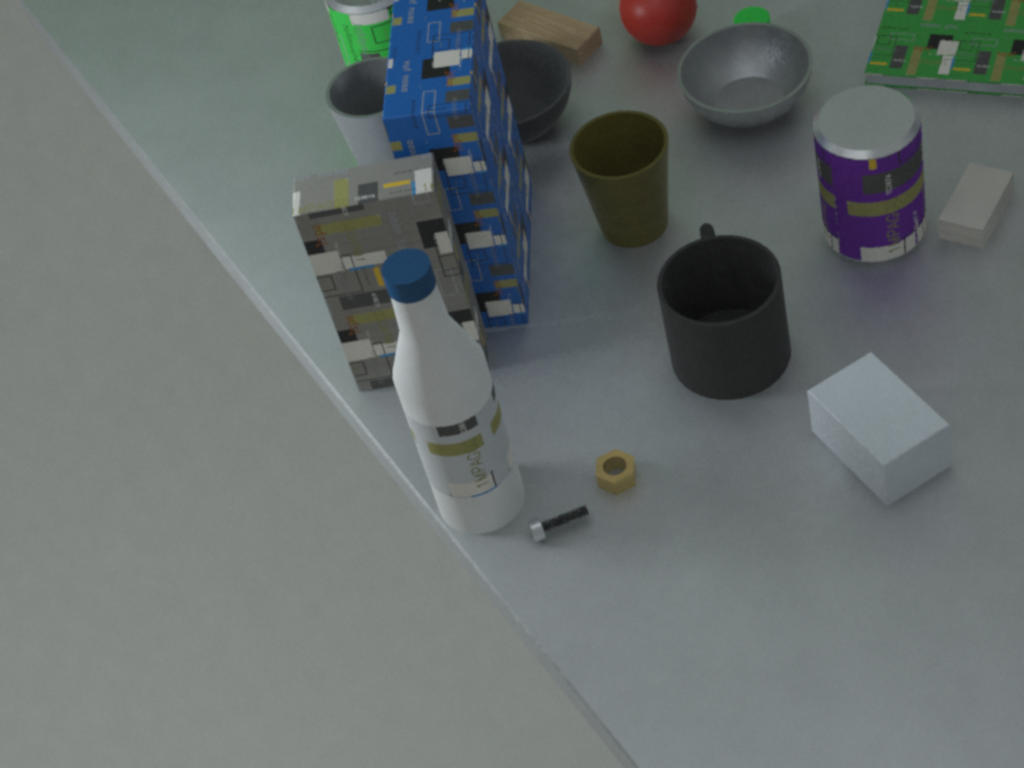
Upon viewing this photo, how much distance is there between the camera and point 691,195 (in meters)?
1.550

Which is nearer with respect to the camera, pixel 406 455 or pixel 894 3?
pixel 406 455

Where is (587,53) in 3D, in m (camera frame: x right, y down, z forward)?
(0.062, -0.271, 1.672)

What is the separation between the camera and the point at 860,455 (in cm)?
132.4

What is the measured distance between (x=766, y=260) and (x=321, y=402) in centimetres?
124.9

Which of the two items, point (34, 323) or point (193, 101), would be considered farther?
point (34, 323)

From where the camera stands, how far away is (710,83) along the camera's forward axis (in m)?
1.614

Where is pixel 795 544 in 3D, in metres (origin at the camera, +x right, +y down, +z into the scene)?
(0.184, 0.104, 1.323)

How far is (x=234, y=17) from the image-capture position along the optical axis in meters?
1.804

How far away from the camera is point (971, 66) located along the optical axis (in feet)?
5.138

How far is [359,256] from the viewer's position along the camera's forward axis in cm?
138.0

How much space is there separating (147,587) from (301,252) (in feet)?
3.106

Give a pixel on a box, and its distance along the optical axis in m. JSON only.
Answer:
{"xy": [880, 428], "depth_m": 1.316}

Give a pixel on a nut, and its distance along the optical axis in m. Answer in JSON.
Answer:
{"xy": [611, 464], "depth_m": 1.387}

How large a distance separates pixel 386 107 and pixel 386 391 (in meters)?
0.227

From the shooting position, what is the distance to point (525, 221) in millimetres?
1534

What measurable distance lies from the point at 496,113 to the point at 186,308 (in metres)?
1.353

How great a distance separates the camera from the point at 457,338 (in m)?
1.267
